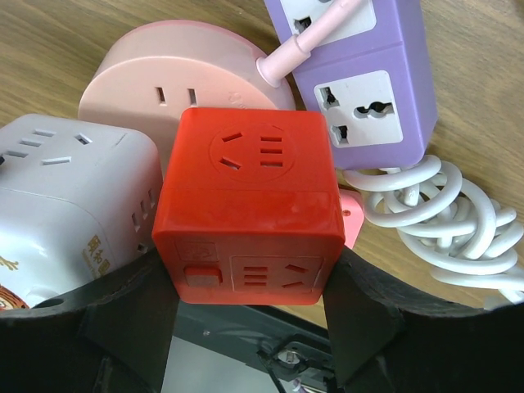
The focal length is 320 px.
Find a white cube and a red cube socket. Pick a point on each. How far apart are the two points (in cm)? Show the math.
White cube: at (70, 196), depth ~ 8.8 cm
Red cube socket: at (250, 192), depth ~ 10.4 cm
Difference in the image plane ~ 4.9 cm
Depth difference = 10.4 - 8.8 = 1.6 cm
Distance = sqrt(difference in the image plane**2 + depth difference**2) = sqrt(4.9**2 + 1.6**2) = 5.2 cm
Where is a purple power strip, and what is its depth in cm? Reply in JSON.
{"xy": [360, 82], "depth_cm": 12.7}
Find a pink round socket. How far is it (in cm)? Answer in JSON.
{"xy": [164, 74], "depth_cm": 12.4}
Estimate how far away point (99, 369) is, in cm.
7.3
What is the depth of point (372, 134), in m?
0.139
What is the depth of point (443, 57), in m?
0.156
